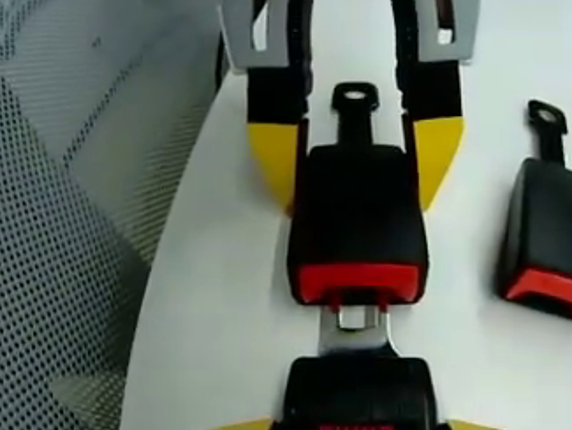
Query: Order the spot at (x=479, y=205) and the spot at (x=463, y=307) by distance to the camera: which is closest?
Result: spot at (x=463, y=307)
Query: Order the spot at (x=551, y=111) and the spot at (x=460, y=131) by distance to the camera: which is closest?
Result: spot at (x=460, y=131)
Query: Order the spot at (x=335, y=154) and the spot at (x=467, y=349) by distance to the camera: which is closest?
Result: spot at (x=467, y=349)
Query: Would you say the spot at (x=426, y=196) sits under 69mm away from the camera?
Result: no
